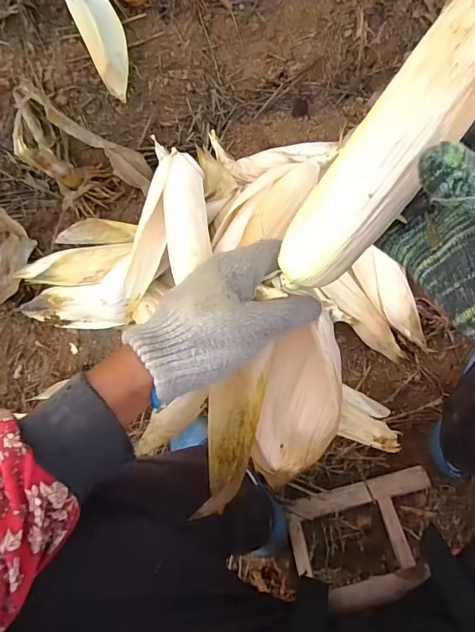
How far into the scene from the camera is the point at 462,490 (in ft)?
2.14

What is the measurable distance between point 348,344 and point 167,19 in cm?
70.3

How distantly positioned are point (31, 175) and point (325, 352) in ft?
2.48

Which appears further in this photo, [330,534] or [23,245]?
[23,245]

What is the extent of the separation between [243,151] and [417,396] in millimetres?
513

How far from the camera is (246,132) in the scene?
0.75 m

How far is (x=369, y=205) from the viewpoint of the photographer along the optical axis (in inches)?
9.21

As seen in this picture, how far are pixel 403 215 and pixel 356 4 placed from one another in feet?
2.30

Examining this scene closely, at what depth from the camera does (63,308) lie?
2.451 feet

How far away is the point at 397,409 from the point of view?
0.70 meters

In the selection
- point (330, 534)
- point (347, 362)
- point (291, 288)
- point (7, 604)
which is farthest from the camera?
point (347, 362)

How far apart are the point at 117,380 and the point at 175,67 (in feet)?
2.40

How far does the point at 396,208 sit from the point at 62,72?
2.661ft

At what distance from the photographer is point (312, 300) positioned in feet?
0.99

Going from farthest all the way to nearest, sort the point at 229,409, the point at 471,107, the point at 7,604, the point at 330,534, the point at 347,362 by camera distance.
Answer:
1. the point at 347,362
2. the point at 330,534
3. the point at 229,409
4. the point at 7,604
5. the point at 471,107

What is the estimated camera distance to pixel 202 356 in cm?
26.6

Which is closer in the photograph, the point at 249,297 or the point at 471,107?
the point at 471,107

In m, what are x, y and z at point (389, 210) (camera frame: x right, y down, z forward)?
(0.088, -0.061, 0.238)

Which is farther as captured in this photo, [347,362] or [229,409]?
[347,362]

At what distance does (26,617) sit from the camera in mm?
296

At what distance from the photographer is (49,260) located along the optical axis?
2.408 ft

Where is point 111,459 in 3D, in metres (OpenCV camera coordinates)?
(-0.074, 0.085, 0.270)

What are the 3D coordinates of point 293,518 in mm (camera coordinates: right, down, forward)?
(83, 293, 651)
